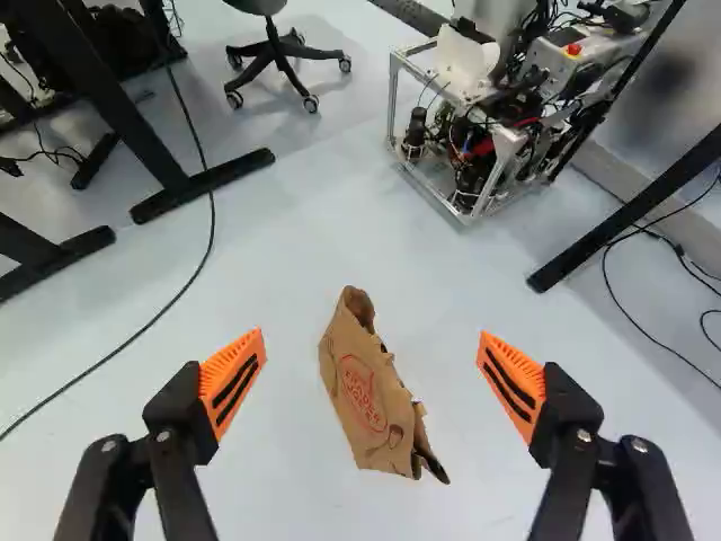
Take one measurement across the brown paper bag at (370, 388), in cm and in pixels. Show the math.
Actual size ≈ 33.0 cm
Edges: (337, 304), (406, 476)
Apparent size = sqrt((406 - 337)^2 + (476 - 304)^2) = 185 px
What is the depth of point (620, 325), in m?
0.859
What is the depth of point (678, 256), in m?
0.966
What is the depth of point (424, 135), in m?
0.996
